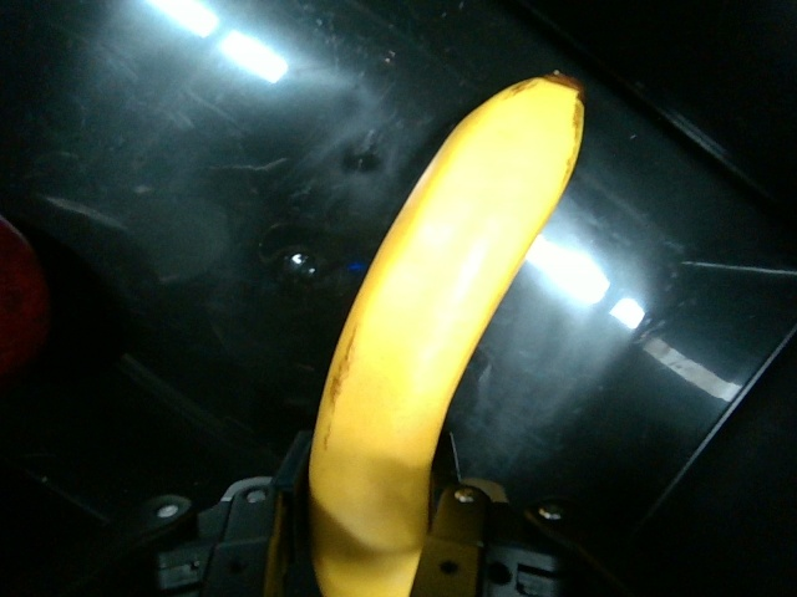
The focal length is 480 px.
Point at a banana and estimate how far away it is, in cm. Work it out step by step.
Pixel: (452, 251)
Endpoints: (355, 301), (474, 347)
Apparent size = sqrt((474 - 355)^2 + (347 - 301)^2) = 128 px
Actual size ≈ 3.2 cm
Distance = focal length * actual size / apparent size = 480 * 3.2 / 128 = 12.0 cm
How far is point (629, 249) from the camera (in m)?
0.156
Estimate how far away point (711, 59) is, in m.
0.125
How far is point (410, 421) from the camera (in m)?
0.117
